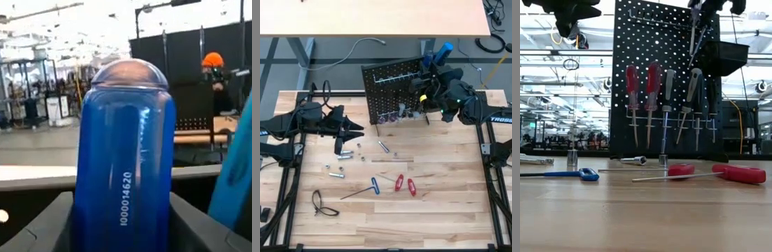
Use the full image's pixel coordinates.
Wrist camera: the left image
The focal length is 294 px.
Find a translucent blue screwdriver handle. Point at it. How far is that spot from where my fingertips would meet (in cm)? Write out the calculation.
Where the fingertips would meet: at (119, 202), depth ≈ 10.9 cm
Translucent blue screwdriver handle: at (123, 177), depth ≈ 8.6 cm
Ahead = object depth − fingertip depth = 8.6 − 10.9 = -2.3 cm
Right of the fingertips ≈ -0.1 cm
Down from the fingertips ≈ -1.1 cm
Straight-line distance = √(ahead² + right² + down²) = √((-2.3)² + (-0.1)² + (-1.1)²) = 2.6 cm
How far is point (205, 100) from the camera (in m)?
2.111
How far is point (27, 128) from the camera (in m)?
5.516
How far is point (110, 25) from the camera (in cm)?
480.5
